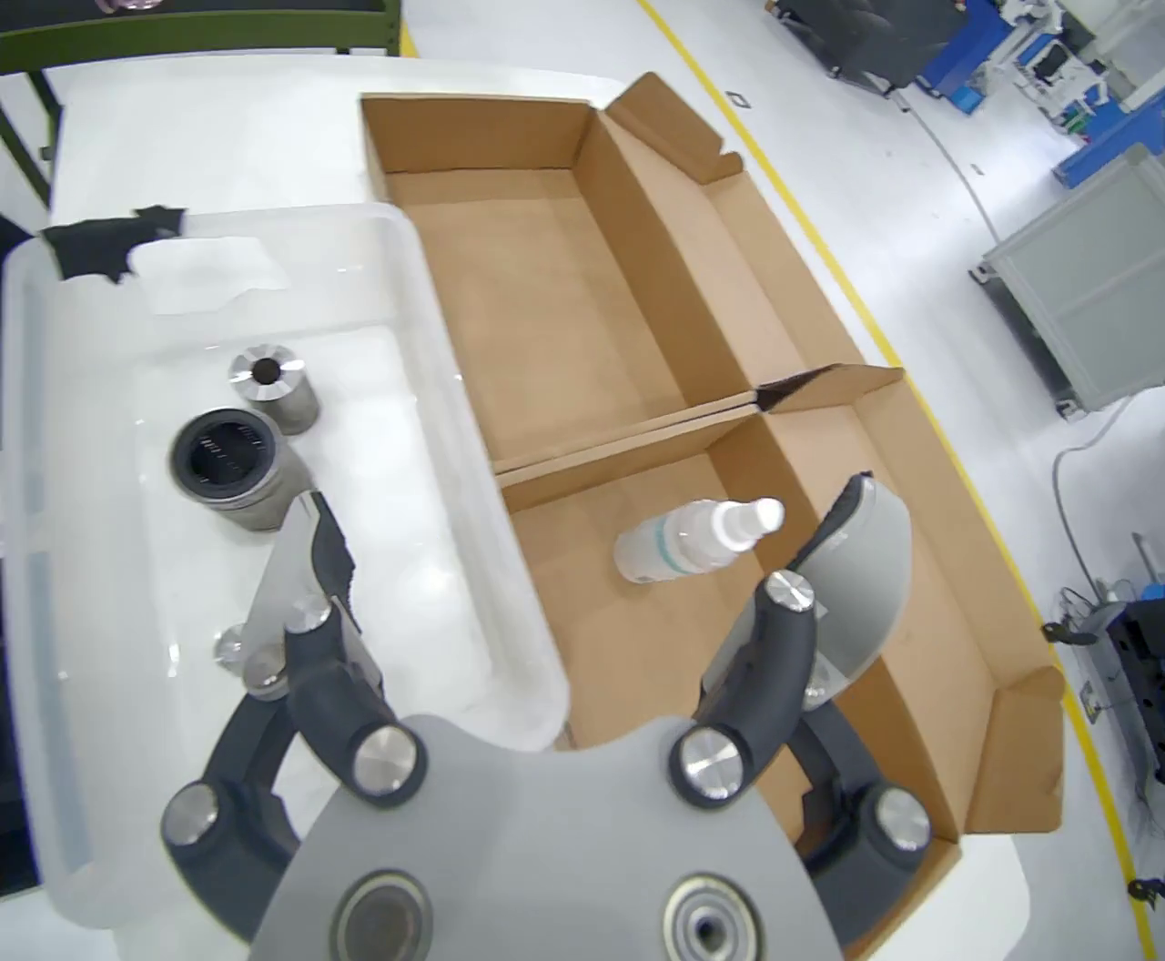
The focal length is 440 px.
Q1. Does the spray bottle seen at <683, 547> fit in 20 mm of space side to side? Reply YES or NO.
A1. NO

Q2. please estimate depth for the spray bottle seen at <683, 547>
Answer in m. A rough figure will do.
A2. Approximately 0.24 m.

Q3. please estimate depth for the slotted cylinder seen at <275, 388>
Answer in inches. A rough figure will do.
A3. Its depth is about 10 in.

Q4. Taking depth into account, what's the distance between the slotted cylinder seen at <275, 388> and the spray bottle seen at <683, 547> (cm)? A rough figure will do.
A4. Straight line: 24 cm.

